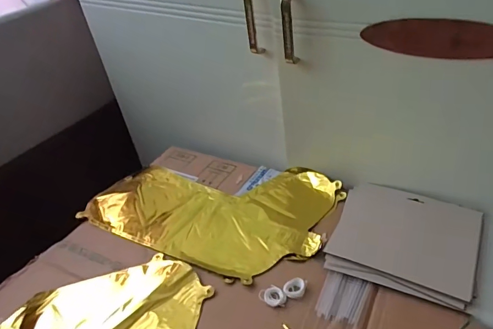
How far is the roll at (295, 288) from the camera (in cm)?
51.3
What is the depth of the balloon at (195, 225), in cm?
66.0
